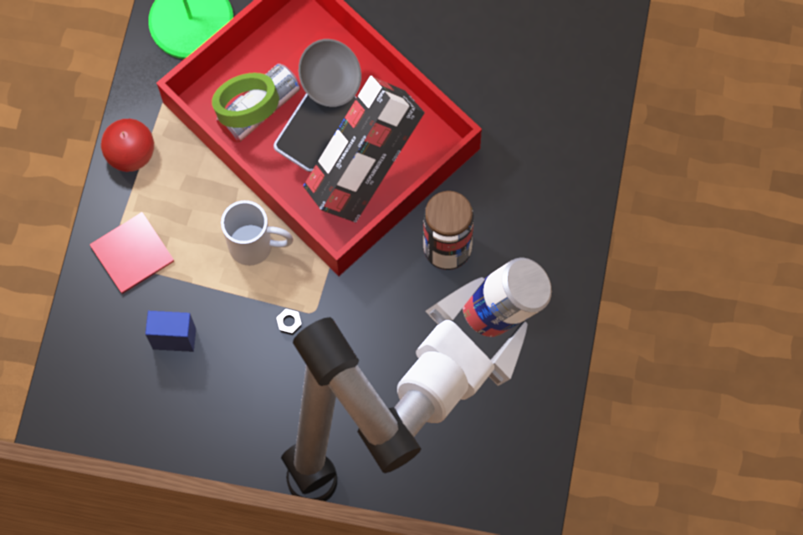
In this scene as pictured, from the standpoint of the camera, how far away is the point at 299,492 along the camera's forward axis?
258.0cm

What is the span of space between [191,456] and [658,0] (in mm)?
1729

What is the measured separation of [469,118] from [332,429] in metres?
0.511

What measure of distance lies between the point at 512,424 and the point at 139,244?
0.625 meters

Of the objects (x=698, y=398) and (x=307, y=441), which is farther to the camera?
(x=698, y=398)

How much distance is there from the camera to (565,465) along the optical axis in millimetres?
2624

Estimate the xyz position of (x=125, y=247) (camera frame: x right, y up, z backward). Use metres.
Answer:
(-0.417, 0.030, -2.735)

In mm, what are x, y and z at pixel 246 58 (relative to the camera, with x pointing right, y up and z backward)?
(-244, 329, -2845)

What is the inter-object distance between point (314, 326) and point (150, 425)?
2.105 ft

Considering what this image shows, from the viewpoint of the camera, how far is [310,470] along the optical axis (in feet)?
8.121

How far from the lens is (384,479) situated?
2620 mm

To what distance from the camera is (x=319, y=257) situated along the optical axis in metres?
2.734

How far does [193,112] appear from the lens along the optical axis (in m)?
2.736

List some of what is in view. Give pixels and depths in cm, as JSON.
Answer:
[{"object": "can", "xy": [508, 298], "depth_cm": 230.3}, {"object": "jar", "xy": [447, 230], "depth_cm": 258.4}]

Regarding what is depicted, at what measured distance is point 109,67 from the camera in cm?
384.0

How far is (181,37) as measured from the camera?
9.327 ft

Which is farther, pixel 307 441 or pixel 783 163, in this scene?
pixel 783 163
